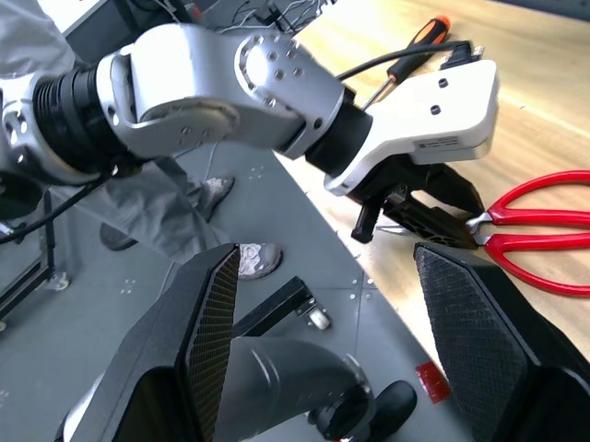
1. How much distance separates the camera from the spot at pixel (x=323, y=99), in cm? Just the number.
21.0
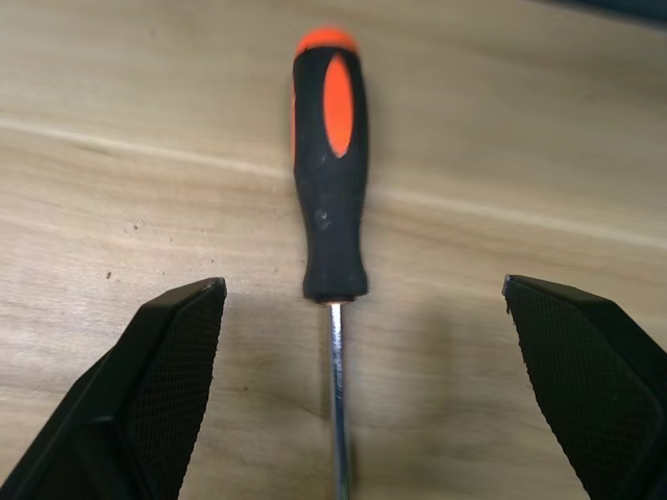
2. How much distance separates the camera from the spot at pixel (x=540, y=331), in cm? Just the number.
8.7
